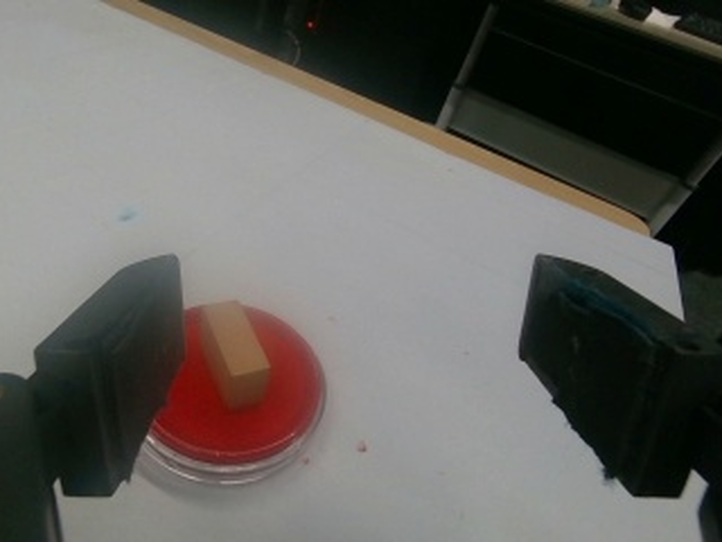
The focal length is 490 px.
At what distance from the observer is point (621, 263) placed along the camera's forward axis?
39.9cm

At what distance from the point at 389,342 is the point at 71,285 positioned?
6.25 inches

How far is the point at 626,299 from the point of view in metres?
0.080

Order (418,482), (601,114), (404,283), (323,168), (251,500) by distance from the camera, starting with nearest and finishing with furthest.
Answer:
1. (251,500)
2. (418,482)
3. (404,283)
4. (323,168)
5. (601,114)

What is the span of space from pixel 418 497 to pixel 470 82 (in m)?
1.614

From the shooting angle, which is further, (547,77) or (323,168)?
(547,77)

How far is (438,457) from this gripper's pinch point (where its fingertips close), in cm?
12.9

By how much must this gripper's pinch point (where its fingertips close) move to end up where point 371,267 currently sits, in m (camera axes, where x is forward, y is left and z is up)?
(0.186, -0.007, 0.009)

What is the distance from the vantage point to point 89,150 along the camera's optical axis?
0.304 m

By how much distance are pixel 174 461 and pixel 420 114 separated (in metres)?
1.720

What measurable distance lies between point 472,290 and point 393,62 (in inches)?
62.37

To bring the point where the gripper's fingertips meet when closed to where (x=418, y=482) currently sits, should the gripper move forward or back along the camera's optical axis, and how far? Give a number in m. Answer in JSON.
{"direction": "forward", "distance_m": 0.089}

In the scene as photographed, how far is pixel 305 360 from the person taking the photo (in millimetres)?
209

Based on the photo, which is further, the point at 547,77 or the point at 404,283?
the point at 547,77

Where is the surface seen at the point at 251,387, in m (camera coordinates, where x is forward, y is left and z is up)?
(0.176, 0.040, -0.042)

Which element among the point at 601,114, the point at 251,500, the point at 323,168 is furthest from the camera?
the point at 601,114

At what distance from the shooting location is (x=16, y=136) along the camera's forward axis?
0.292m

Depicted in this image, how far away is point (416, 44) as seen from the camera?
164.3 centimetres

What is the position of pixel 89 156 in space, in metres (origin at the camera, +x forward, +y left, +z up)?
(0.299, 0.174, 0.073)

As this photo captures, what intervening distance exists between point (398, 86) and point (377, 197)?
4.944ft

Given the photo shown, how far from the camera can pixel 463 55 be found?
158.6 centimetres

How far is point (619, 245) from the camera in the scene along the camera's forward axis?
0.421 meters

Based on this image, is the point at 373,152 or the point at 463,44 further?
the point at 463,44

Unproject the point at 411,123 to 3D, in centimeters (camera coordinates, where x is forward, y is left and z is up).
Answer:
(52.5, -5.2, 15.6)

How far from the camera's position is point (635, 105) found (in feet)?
4.779

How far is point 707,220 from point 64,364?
72.50 inches

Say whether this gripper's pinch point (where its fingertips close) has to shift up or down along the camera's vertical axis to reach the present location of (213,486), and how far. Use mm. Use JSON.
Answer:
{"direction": "down", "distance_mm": 72}
